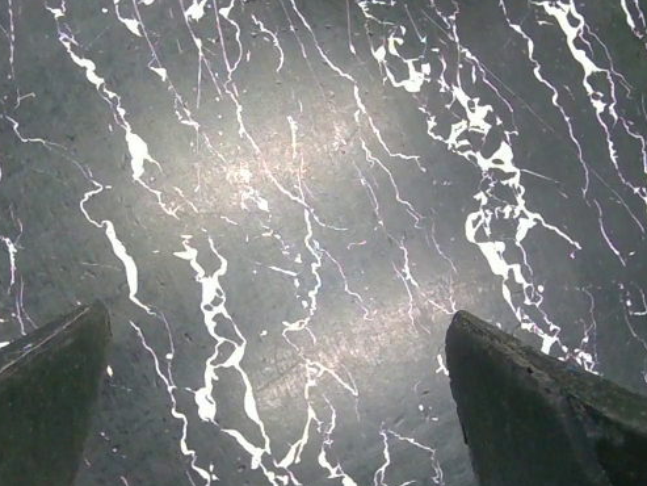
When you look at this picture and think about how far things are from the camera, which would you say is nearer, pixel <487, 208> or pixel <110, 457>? pixel <110, 457>
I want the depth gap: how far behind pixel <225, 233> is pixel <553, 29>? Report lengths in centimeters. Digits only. 6.4
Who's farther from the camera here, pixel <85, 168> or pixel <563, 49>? pixel <563, 49>
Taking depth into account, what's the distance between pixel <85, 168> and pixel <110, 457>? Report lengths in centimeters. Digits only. 17.7
